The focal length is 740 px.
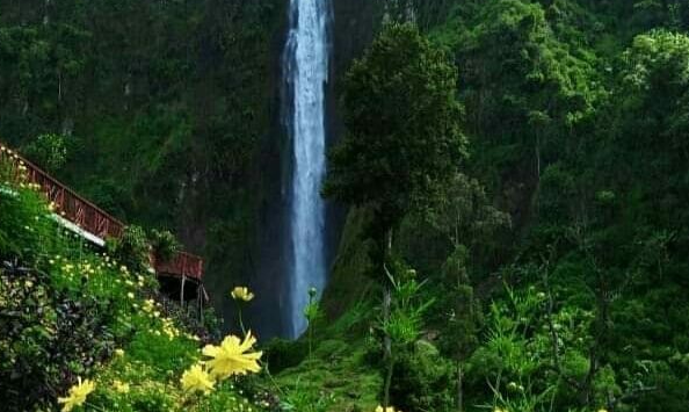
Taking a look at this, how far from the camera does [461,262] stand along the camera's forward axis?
753 inches

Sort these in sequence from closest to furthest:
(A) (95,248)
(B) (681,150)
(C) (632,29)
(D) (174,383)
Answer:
1. (D) (174,383)
2. (A) (95,248)
3. (B) (681,150)
4. (C) (632,29)

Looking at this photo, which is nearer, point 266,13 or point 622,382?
point 622,382

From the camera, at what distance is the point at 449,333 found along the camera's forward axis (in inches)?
682

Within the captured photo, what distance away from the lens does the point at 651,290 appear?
2108 centimetres

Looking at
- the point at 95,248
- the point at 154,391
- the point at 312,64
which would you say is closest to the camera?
the point at 154,391

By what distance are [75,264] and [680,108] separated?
74.9ft

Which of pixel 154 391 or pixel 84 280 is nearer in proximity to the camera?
pixel 84 280

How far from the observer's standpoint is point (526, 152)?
28.7 metres

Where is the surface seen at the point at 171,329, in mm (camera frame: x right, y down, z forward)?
(-1949, 1381, 8328)

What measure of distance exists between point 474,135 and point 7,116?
33.9 m

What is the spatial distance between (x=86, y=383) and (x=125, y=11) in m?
54.6

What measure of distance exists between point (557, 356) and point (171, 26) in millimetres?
52304

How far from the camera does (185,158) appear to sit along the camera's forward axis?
145ft

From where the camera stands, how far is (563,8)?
35773mm

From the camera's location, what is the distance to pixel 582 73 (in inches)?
1224

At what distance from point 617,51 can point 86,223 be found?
88.2ft

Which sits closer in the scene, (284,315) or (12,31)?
(284,315)

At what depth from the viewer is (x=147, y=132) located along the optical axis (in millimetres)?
47126

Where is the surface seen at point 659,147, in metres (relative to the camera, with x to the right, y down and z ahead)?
(10.69, -1.97, 25.10)

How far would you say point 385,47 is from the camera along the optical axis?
720 inches

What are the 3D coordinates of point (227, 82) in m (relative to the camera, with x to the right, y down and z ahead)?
(-7.50, -7.91, 47.47)

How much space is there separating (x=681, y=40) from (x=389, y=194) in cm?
1650
